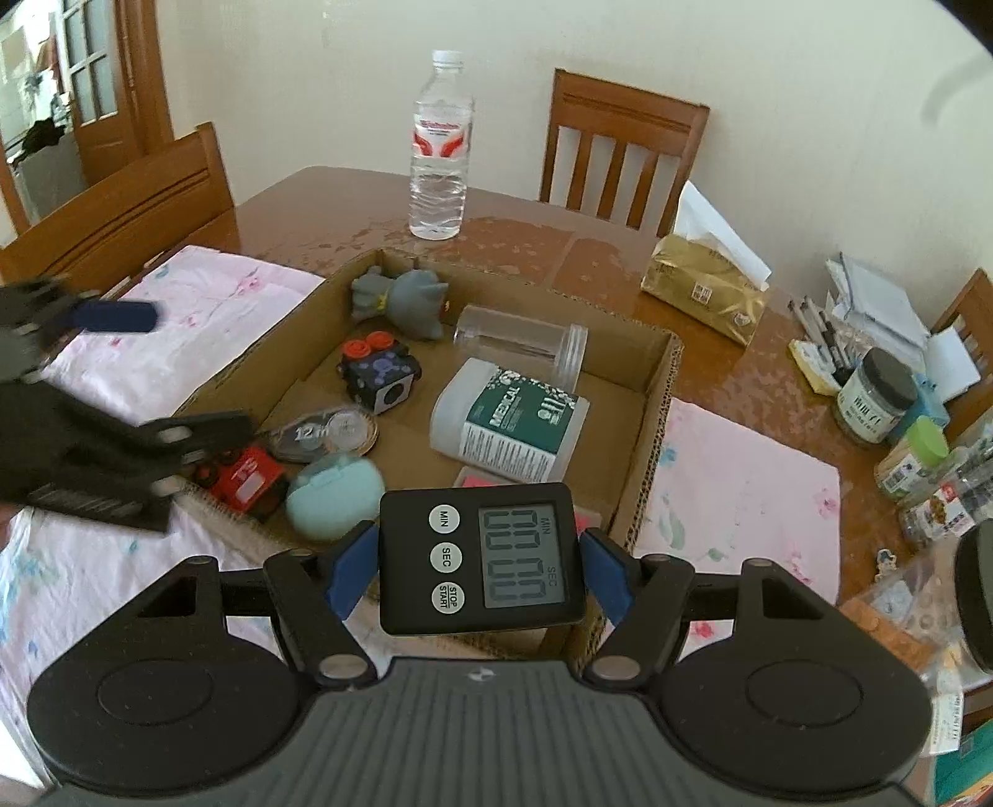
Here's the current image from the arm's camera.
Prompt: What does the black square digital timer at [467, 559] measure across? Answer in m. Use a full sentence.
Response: To grasp the black square digital timer at [467, 559], the gripper must open about 0.059 m.

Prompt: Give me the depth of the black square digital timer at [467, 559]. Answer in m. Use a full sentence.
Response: The picture puts the black square digital timer at [467, 559] at a depth of 0.130 m.

